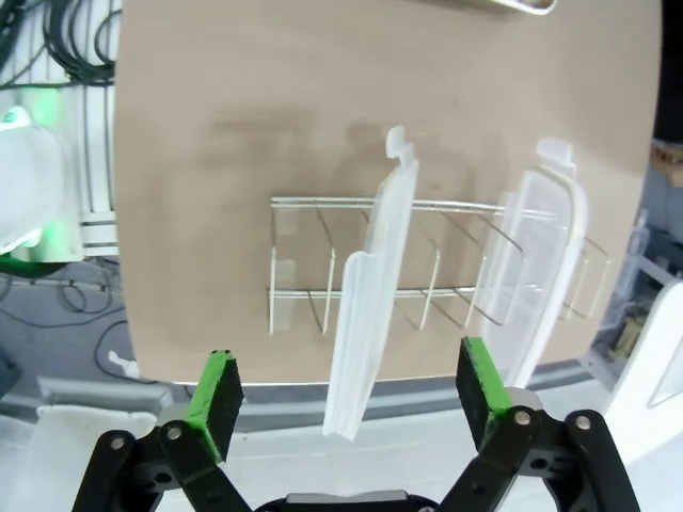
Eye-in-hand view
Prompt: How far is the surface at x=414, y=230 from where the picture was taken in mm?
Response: 360mm

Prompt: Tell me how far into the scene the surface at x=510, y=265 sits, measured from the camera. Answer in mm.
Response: 332mm

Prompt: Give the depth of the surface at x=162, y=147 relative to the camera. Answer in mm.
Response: 288mm

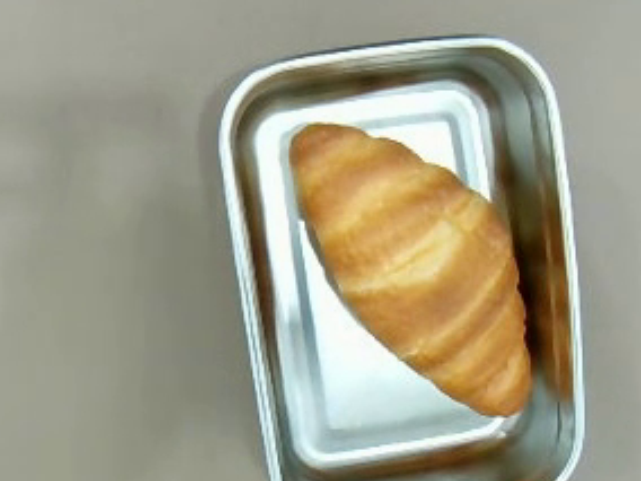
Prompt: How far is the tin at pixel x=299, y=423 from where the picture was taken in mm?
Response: 354mm

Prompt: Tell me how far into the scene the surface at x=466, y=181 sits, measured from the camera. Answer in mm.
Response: 352mm

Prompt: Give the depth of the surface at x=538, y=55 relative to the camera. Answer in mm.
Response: 354mm

